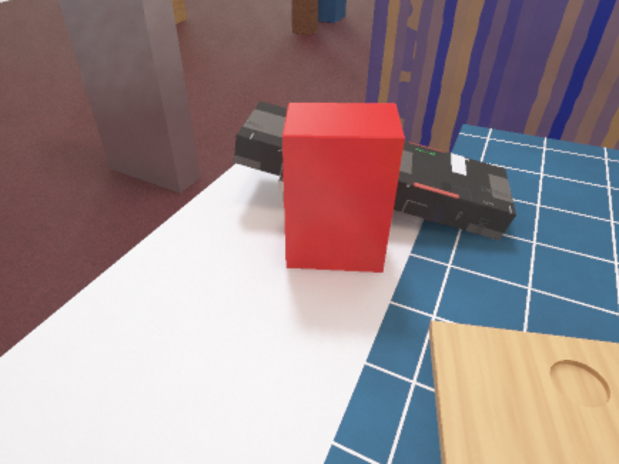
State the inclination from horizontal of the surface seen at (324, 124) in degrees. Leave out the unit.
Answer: 0
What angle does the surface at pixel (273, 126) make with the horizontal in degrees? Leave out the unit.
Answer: 12
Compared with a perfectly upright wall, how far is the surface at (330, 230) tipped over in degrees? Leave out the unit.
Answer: 0
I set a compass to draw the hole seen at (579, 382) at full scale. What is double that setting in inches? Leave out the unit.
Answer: 1.0
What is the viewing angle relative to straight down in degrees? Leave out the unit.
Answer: 50
